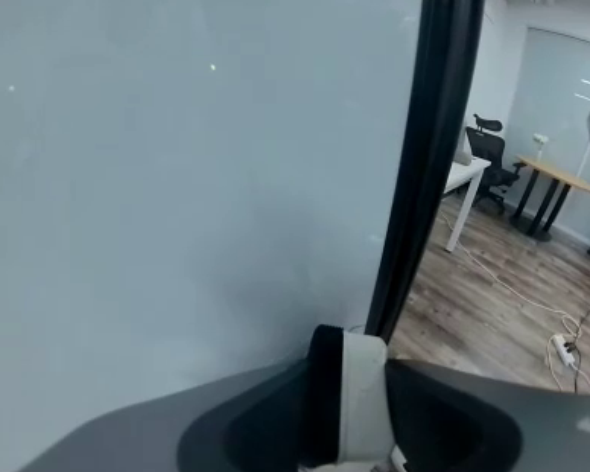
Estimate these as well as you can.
- Tell me how far into the scene pixel (529, 291) sits, measured from the camera. Give it in metres.
- approximately 1.21 meters
- For pixel (239, 105) and pixel (426, 291), which is farther from the camera?
- pixel (426, 291)
- What's the distance from my viewpoint to pixel (253, 220)? Give it in metres.
- approximately 0.07 meters
- What's the z-distance of pixel (464, 213) from the camera? Give it in metres.
- approximately 1.45 meters
- Which one is more distant from the lens: pixel (355, 102) or pixel (534, 265)?
- pixel (534, 265)
- What is the direct line distance between pixel (426, 291) and pixel (529, 291)? Give it in metres.
- approximately 0.99 meters
